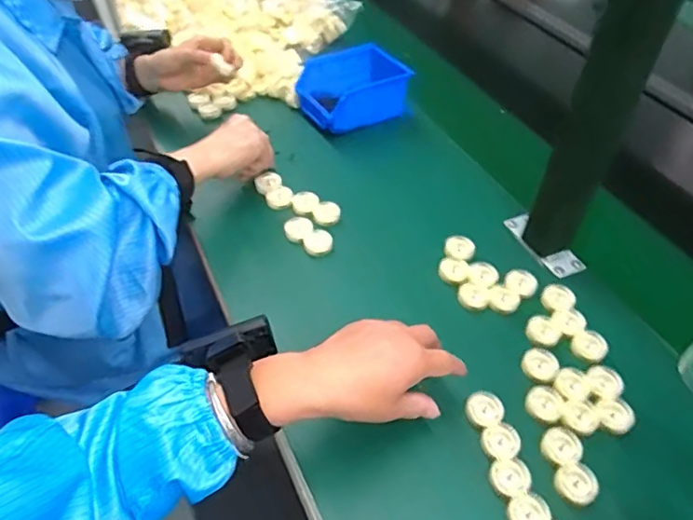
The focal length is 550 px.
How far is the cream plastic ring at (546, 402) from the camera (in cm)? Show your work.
Opposite edges: (524, 404), (563, 404)
Physical size ~ 3.6 cm
Apparent size = 563 - 524 = 39 px
Distance = focal length * physical size / apparent size = 550 * 3.6 / 39 = 50.8 cm
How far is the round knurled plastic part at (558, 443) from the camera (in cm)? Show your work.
Opposite edges: (539, 446), (582, 446)
Physical size ~ 3.7 cm
Apparent size = 582 - 539 = 43 px
Distance = focal length * physical size / apparent size = 550 * 3.7 / 43 = 47.3 cm
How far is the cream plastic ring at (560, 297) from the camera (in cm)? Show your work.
Opposite edges: (540, 298), (576, 298)
Physical size ~ 3.8 cm
Apparent size = 576 - 540 = 36 px
Distance = focal length * physical size / apparent size = 550 * 3.8 / 36 = 58.1 cm
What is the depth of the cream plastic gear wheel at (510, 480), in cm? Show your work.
Opposite edges: (489, 478), (531, 478)
Physical size ~ 3.5 cm
Apparent size = 531 - 489 = 42 px
Distance = focal length * physical size / apparent size = 550 * 3.5 / 42 = 45.8 cm
